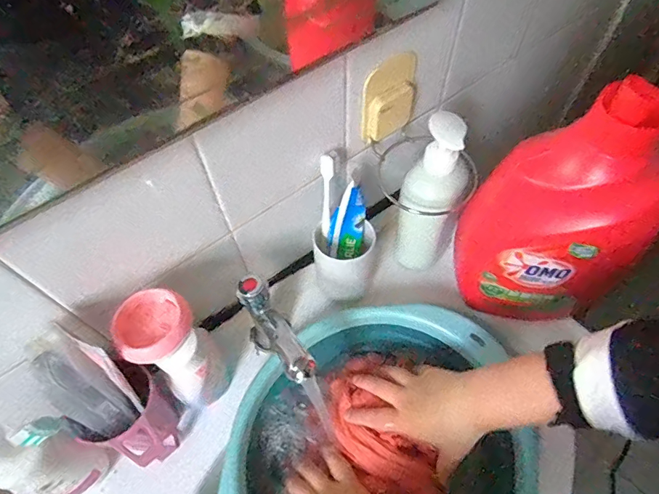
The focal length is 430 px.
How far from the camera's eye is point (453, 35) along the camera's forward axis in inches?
17.70

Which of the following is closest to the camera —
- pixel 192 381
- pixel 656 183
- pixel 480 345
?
pixel 656 183

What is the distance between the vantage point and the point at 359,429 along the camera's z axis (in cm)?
44.8

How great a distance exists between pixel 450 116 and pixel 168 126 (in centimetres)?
37.4

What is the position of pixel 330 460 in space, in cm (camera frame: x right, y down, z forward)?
(0.1, 22.4, 44.6)

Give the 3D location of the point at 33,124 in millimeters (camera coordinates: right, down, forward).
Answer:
(-354, -147, 522)

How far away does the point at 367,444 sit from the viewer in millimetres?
435

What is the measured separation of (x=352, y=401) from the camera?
0.47 m

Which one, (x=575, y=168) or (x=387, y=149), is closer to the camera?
(x=575, y=168)

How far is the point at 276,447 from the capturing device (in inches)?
18.40

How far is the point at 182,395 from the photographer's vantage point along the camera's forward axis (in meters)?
0.43

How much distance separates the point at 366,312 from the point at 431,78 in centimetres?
28.3

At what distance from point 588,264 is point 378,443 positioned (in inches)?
10.63

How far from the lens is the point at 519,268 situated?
0.42 meters

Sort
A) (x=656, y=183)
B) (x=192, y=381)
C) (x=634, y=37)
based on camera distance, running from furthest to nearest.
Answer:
(x=634, y=37)
(x=192, y=381)
(x=656, y=183)

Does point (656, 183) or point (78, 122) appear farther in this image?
point (78, 122)

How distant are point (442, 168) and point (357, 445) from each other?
30.1 cm

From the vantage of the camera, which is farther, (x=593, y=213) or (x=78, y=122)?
(x=78, y=122)

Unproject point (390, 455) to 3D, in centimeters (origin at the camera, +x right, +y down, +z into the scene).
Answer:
(6.2, 21.1, 42.9)

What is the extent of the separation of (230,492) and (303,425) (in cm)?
9.8

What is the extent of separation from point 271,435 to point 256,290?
6.67 inches

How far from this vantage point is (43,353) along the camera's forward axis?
1.080 ft

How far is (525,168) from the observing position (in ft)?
1.19
